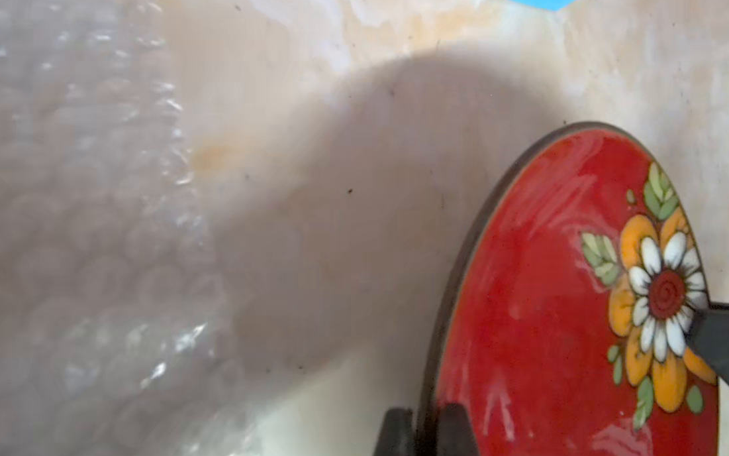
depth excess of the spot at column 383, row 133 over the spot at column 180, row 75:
29 mm
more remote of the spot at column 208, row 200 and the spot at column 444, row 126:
the spot at column 444, row 126
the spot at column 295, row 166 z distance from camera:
125 mm
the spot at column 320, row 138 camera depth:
129 mm
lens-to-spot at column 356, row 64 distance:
133 mm
